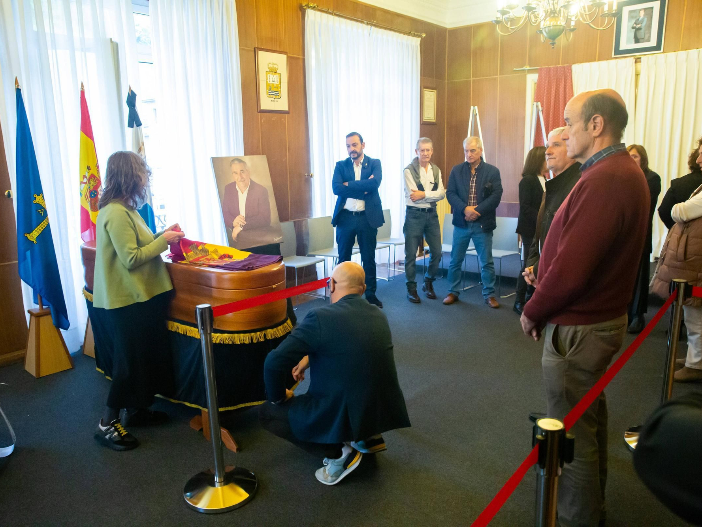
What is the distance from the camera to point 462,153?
7.64m

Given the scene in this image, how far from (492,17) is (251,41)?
370 centimetres

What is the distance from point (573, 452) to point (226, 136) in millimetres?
4304

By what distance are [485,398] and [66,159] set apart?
334 cm

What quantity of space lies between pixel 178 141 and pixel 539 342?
3391 millimetres

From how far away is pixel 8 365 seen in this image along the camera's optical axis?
12.0 ft

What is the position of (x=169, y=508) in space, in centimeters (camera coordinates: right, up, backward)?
(-75, -100, -214)

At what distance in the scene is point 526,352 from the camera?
3878 millimetres

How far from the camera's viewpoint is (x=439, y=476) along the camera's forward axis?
7.74ft

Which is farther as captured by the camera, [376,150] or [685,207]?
[376,150]

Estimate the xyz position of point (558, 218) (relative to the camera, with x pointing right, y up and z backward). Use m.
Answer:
(0.69, 0.15, -1.76)

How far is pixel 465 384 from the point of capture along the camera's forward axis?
11.0 ft

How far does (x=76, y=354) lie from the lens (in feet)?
12.8

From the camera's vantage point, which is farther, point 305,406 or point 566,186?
point 566,186

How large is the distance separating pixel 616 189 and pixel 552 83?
5.71m

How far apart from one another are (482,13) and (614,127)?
20.4ft

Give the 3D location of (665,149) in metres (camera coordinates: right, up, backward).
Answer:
(3.61, 1.31, -6.05)

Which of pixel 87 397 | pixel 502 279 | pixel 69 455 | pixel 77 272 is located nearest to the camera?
pixel 69 455

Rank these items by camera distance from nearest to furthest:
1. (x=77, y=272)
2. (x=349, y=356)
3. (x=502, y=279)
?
1. (x=349, y=356)
2. (x=77, y=272)
3. (x=502, y=279)

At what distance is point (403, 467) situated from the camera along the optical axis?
243cm

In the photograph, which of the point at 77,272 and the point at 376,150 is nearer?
the point at 77,272

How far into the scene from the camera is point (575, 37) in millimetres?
6527

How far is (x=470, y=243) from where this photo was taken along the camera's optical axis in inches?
255
